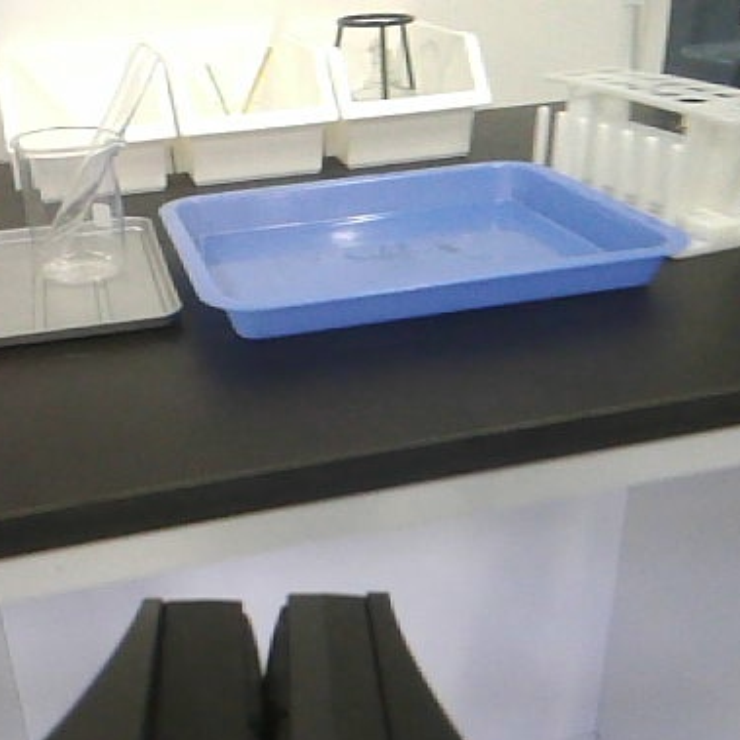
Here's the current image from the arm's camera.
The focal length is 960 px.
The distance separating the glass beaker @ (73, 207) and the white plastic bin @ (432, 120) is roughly 44.7 cm.
